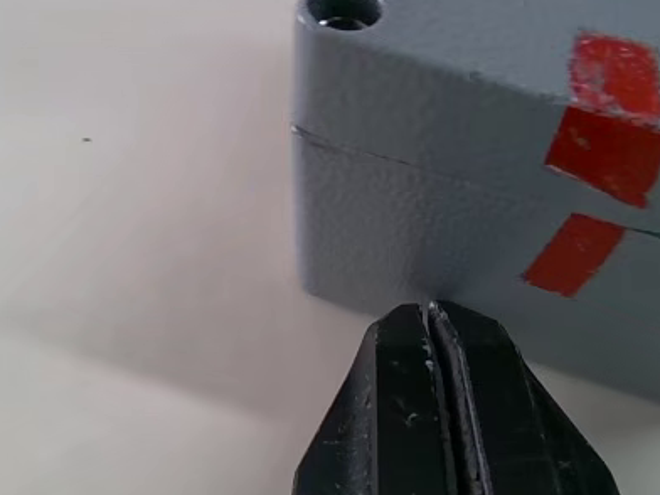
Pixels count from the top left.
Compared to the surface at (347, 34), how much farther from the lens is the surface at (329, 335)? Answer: 4.3cm
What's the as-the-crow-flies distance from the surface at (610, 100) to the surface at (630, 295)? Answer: 3.0cm
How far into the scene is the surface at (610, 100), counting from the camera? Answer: 6.1cm
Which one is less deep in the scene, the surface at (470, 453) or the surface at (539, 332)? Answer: the surface at (470, 453)
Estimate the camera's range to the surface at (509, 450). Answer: 6.3cm
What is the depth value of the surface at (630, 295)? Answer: 8.1cm
